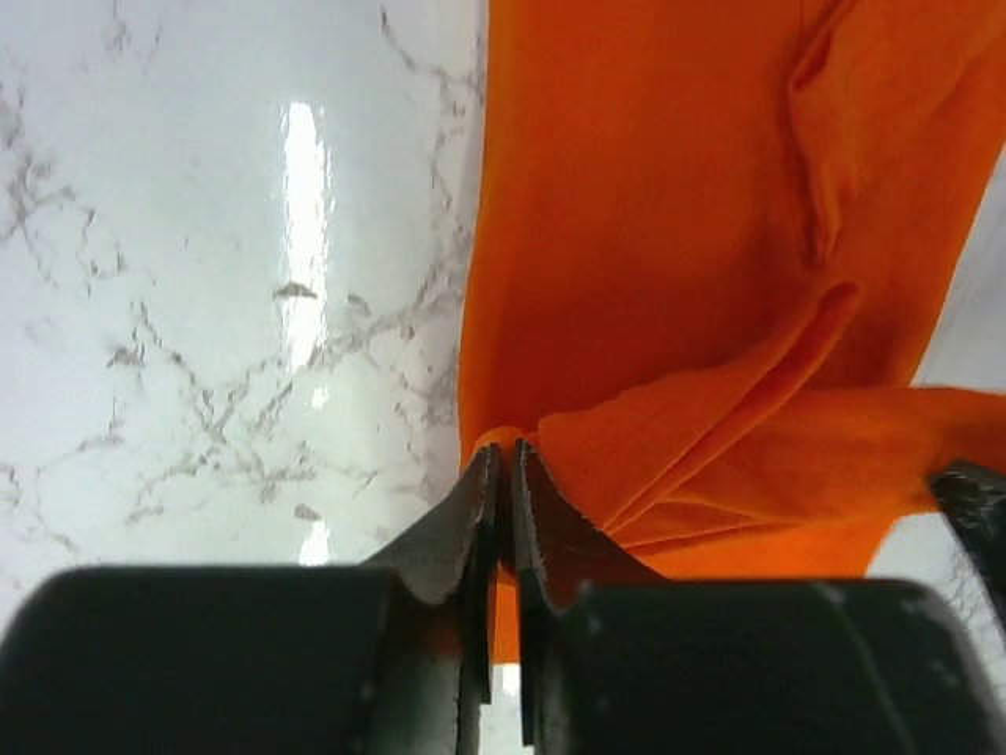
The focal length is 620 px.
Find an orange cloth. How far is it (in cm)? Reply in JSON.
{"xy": [731, 189], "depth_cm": 18.3}
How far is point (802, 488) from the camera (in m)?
0.194
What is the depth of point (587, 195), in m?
0.180
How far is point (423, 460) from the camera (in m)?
0.236
